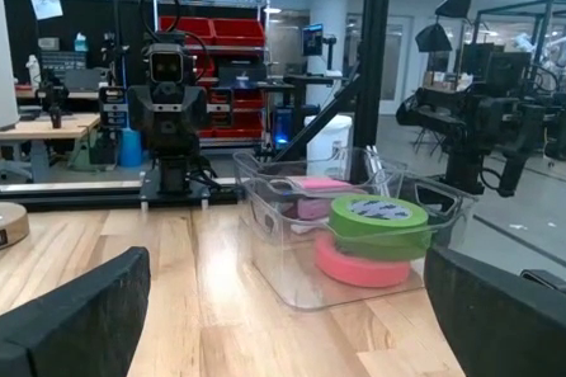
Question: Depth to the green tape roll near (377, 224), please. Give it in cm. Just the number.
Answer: 48.4

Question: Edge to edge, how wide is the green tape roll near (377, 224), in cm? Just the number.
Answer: 12.4

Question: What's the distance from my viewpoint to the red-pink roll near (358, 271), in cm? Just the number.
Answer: 49.6

